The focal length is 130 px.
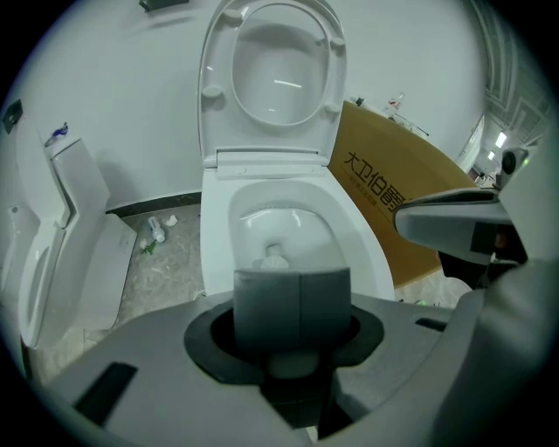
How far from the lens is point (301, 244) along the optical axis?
0.442m

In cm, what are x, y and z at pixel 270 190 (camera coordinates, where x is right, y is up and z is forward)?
(-3.0, 8.8, 35.6)

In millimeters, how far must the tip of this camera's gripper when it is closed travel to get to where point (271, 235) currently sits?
339

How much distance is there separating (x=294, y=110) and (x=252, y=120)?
0.139 m

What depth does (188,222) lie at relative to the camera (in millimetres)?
687

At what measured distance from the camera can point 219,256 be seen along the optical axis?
187mm

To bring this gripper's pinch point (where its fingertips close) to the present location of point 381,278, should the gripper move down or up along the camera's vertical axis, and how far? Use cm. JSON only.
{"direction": "down", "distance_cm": 5.1}

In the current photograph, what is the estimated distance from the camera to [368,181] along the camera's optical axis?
485mm

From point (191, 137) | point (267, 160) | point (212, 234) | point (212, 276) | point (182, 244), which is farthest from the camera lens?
point (182, 244)

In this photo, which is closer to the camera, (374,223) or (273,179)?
(273,179)

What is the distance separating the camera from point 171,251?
1.849 ft

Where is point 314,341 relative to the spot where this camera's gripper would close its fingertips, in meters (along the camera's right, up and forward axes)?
(0.010, -0.011, -0.054)

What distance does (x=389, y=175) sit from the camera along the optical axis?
39.3 cm

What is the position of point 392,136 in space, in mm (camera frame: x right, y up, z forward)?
(401, 310, 339)

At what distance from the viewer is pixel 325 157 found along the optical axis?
0.396 m

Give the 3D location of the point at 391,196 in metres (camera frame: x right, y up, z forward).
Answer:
(0.408, 0.095, 0.400)

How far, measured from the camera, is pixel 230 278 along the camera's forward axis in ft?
0.560

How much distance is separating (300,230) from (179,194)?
75.0cm

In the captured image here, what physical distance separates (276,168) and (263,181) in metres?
0.054

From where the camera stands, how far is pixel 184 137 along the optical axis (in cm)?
46.2

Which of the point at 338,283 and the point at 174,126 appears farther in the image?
the point at 174,126

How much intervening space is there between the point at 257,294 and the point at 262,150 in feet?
1.192

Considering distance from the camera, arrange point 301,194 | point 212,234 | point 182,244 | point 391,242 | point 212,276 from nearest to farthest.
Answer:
1. point 212,276
2. point 212,234
3. point 301,194
4. point 391,242
5. point 182,244

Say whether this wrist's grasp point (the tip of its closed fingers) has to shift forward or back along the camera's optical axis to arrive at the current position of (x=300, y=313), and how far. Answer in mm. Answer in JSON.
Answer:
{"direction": "back", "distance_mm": 51}

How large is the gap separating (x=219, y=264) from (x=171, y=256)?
60.7 cm

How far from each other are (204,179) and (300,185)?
9.95 inches
